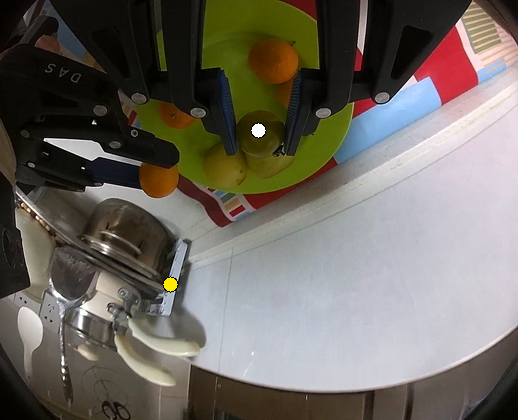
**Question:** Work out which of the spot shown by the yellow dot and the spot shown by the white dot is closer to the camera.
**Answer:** spot shown by the white dot

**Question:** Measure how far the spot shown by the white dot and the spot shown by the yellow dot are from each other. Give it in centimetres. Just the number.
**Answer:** 32.4

